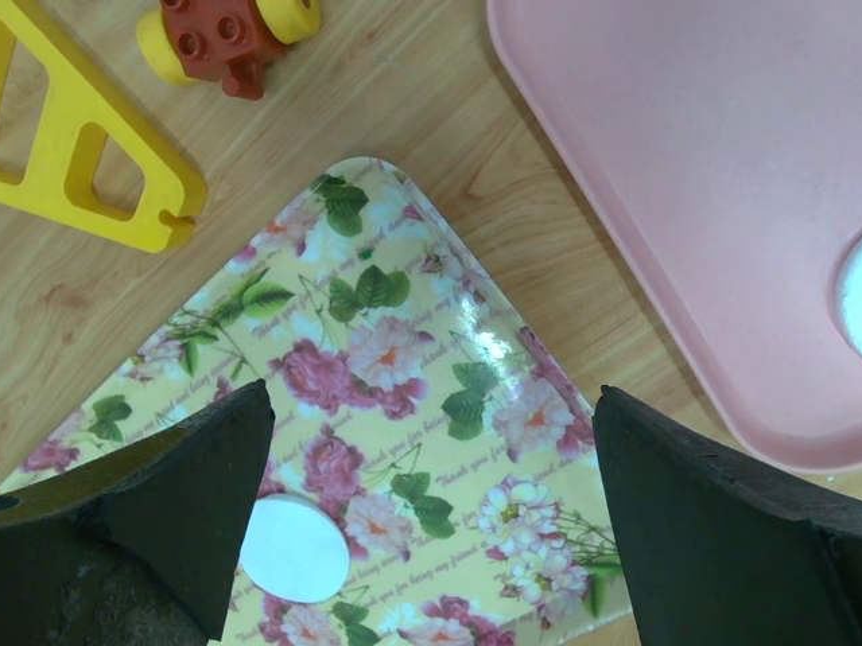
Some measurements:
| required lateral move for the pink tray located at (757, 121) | right |
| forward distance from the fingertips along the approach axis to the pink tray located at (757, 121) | 9 centimeters |
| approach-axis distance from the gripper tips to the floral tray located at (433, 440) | 4 centimeters |
